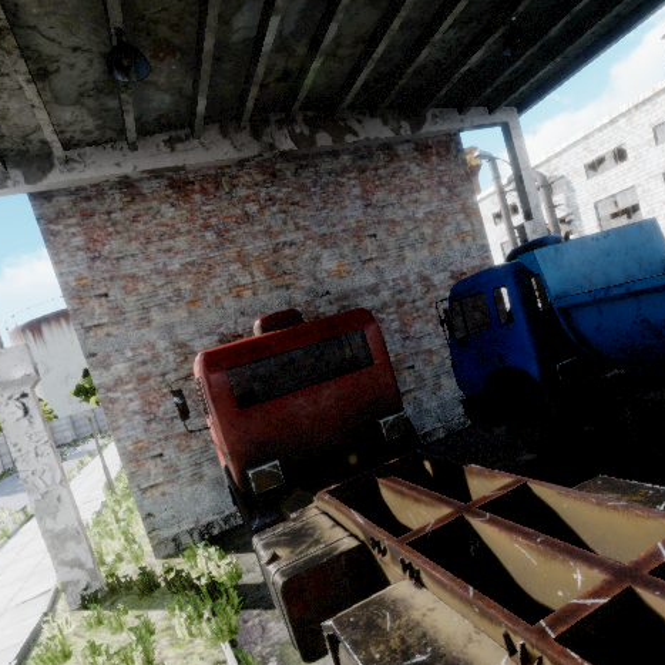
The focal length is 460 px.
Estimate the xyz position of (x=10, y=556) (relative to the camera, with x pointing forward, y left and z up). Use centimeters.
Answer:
(1302, 946, -660)

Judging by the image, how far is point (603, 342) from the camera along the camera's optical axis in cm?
641

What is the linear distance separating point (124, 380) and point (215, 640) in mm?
5762

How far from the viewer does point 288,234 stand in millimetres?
11104

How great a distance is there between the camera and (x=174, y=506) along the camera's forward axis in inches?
373

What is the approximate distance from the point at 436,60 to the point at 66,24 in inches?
274

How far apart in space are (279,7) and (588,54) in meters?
7.78

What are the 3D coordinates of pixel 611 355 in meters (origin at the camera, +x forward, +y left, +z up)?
(6.52, -4.05, -0.35)

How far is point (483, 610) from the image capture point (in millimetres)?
2442

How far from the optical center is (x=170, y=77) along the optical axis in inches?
322

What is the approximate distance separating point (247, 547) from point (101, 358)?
482cm

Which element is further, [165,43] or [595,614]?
[165,43]

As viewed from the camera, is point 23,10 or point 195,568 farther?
point 195,568

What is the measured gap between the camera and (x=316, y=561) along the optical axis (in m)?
3.96

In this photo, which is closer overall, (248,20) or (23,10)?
(23,10)

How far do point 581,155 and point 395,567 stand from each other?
34.0 m

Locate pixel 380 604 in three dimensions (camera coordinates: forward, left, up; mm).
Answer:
(3082, -345, -1955)

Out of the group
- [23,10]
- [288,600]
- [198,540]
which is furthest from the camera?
[198,540]

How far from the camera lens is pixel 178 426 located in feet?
31.9

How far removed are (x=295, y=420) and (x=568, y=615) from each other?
482 centimetres

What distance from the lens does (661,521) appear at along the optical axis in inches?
109

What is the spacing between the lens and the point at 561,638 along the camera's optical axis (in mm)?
2066

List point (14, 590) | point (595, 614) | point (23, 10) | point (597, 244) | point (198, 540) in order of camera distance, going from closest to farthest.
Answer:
point (595, 614) < point (23, 10) < point (597, 244) < point (198, 540) < point (14, 590)
